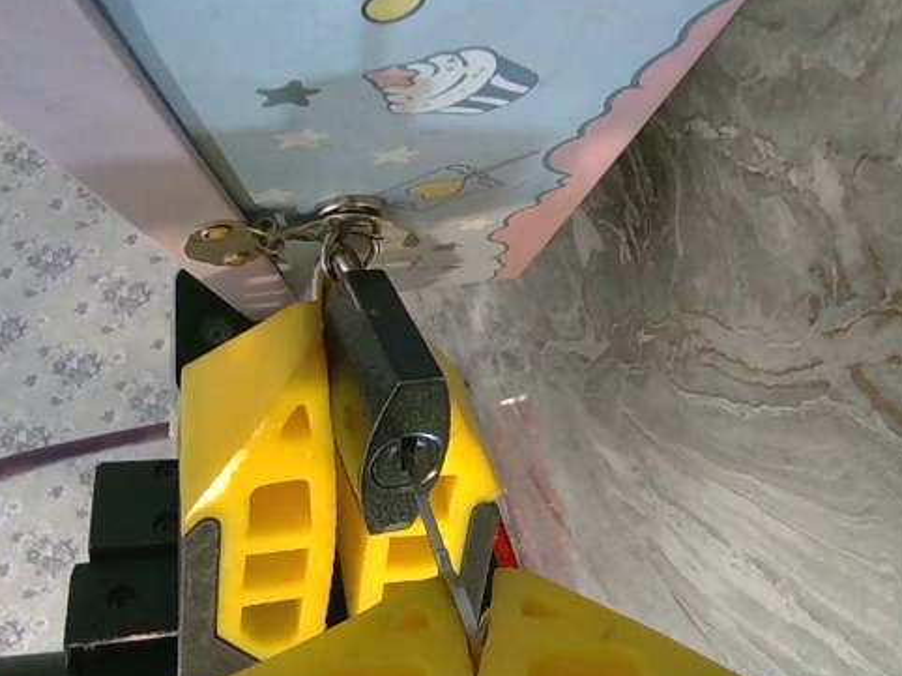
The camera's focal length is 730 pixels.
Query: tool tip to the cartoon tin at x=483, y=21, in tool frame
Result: 0.0 inches to the right, 2.7 inches up and 0.3 inches forward, relative to the hand.
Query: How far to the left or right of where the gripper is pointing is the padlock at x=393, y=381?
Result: Roughly 0.4 inches to the left for the padlock at x=393, y=381.
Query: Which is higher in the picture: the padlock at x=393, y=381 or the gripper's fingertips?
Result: In the picture, the padlock at x=393, y=381 appears higher than the gripper's fingertips.
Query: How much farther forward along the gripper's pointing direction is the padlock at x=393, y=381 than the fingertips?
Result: Around 0.9 inches forward.
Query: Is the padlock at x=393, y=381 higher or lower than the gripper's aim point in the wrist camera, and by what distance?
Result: Roughly 0.9 inches up.
